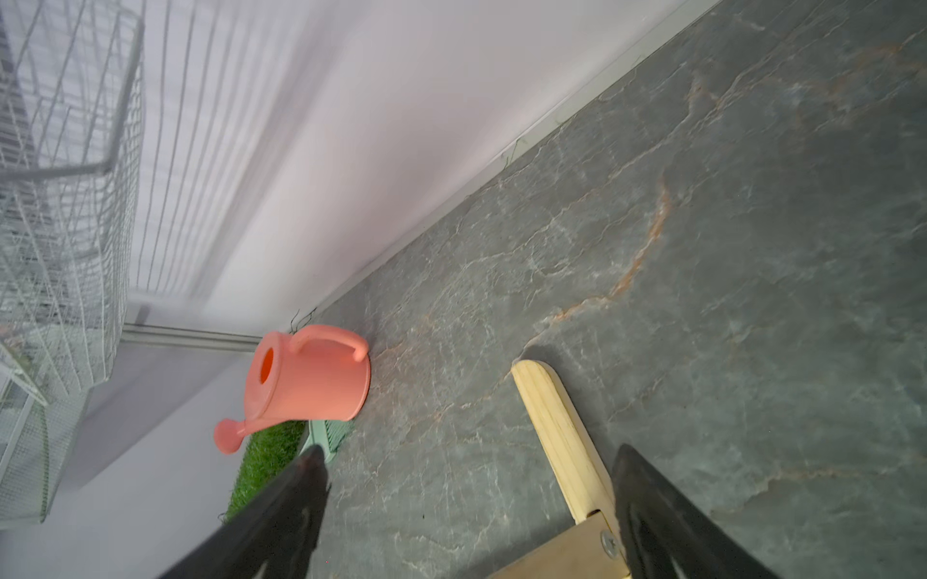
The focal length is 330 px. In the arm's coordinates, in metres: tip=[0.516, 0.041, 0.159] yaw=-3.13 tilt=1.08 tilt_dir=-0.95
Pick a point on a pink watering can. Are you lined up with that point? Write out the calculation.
Pink watering can: pixel (307, 380)
Spot straight below the gripper: (647, 439)
Error right in the picture ≈ -0.334 m
Error up in the picture ≈ 0.040 m
Picture right, in the arm's axes = (cos(yaw), sin(yaw)) = (cos(-3.13), sin(-3.13)) = (-1.000, -0.012)
Picture up, in the arm's axes = (-sin(yaw), cos(yaw)) = (0.012, -1.000)
Move = error right * picture right + error up * picture up = -0.334 * (-1.000, -0.012) + 0.040 * (0.012, -1.000) = (0.334, -0.036) m
New position = tip + move = (0.516, 0.041) + (0.334, -0.036) = (0.850, 0.005) m
Distance to move = sqrt(0.334^2 + (-0.036)^2) = 0.336 m
Lined up (within 0.02 m)? 0.336 >= 0.02, so no
